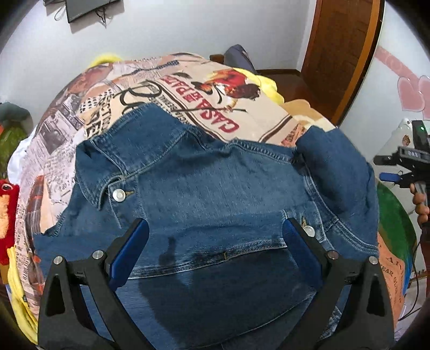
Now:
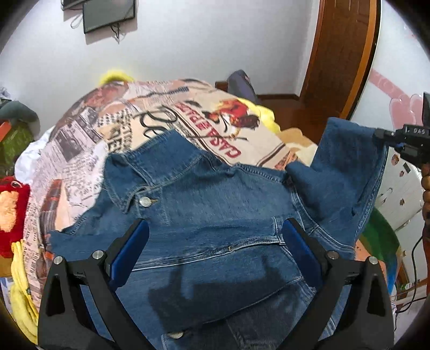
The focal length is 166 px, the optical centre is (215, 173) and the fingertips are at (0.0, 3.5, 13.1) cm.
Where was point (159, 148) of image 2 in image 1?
[133, 126]
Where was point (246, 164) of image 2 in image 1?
[246, 140]
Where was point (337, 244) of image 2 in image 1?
[360, 243]
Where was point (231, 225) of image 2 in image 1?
[227, 224]
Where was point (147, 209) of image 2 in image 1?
[121, 204]
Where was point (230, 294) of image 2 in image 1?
[229, 314]
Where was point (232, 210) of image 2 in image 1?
[229, 200]
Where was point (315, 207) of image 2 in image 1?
[334, 194]
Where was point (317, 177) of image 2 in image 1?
[333, 157]
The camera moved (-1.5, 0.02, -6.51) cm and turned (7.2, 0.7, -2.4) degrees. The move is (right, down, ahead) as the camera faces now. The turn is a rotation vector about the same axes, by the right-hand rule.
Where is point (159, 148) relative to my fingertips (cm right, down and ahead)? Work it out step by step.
Same point in image 1: (133, 126)
Lens distortion: too large to triangulate
Estimated depth ≈ 26.4 cm
Right of the camera ≈ -9.4 cm
Down from the camera ≈ -4.2 cm
Offset = (right, down, depth) - fingertips = (-9.4, -4.2, 26.4) - (0.0, 3.5, 13.1) = (-9.4, -7.7, 13.3) cm
Between the fingers? no
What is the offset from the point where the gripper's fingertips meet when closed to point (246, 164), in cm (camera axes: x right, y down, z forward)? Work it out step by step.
Same point in image 1: (246, 140)
Lens distortion: small
Without the rotation = (246, 140) rotated by (-7.2, -0.7, 2.4) degrees = (244, 163)
Shift in x = 244 - 246 = -2 px, too small to triangulate
Estimated depth ≈ 30.8 cm
Right of the camera = (x - centre x) · depth / focal length = (246 - 215) · 30.8 / 166 = 5.8 cm
Down from the camera = (y - centre y) · depth / focal length = (164 - 173) · 30.8 / 166 = -1.7 cm
Offset = (right, down, depth) - fingertips = (5.8, -1.7, 30.8) - (0.0, 3.5, 13.1) = (5.8, -5.2, 17.7) cm
Between the fingers? no
